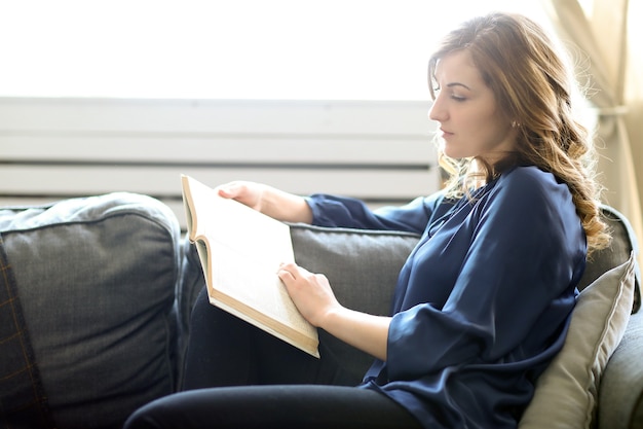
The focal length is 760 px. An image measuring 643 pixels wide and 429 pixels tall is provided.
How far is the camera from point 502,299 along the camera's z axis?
3.65 ft

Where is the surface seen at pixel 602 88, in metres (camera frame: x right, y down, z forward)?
(0.84, -0.38, 2.29)

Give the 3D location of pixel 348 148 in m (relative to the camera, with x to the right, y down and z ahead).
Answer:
(0.09, -0.21, 2.41)

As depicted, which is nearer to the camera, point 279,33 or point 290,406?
point 290,406

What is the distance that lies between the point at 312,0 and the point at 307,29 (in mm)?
95

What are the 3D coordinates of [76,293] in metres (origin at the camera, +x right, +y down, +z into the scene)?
(-0.46, 0.15, 1.43)

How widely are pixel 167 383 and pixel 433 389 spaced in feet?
2.03

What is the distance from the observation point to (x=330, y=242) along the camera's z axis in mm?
1551

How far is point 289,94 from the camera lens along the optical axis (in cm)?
248

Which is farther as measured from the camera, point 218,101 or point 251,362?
point 218,101

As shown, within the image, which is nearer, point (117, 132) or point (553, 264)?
point (553, 264)

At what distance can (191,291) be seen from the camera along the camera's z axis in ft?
5.00

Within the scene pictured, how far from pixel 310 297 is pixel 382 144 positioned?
118 centimetres

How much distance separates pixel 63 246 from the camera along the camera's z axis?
4.76 feet

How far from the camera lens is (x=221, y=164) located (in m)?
2.42

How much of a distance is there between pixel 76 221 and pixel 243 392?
2.06ft

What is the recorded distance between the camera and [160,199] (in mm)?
2463

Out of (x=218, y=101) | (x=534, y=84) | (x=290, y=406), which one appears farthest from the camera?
(x=218, y=101)

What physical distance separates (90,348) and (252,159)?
1.08 m

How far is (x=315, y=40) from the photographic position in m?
2.52

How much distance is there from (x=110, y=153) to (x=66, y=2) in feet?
1.77

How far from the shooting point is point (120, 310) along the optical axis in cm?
145

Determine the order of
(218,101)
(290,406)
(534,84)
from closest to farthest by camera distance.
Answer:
(290,406) < (534,84) < (218,101)
